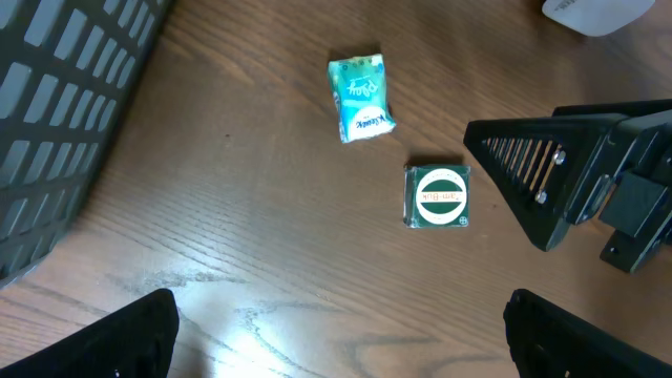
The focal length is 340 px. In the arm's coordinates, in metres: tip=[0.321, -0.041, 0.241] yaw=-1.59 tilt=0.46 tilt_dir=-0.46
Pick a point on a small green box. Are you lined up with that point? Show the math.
Small green box: pixel (437, 183)
Spot straight below the gripper: (284, 212)
Gap right in the image ~ 0.149 m
Gap up in the image ~ 0.031 m
Image right, in the arm's axes = (cos(yaw), sin(yaw)) = (cos(-1.59), sin(-1.59)) = (-0.019, -1.000)
Image up, in the arm's axes = (-sin(yaw), cos(yaw)) = (1.000, -0.019)
Move = gap right * image right + gap up * image up = 0.149 * (-0.019, -1.000) + 0.031 * (1.000, -0.019) = (0.028, -0.150) m
Target = tip + move = (0.321, -0.041) + (0.028, -0.150) = (0.349, -0.191) m
Distance to move = sqrt(0.028**2 + (-0.150)**2) = 0.153 m
Lined up (within 0.02 m)? 0.153 >= 0.02, so no
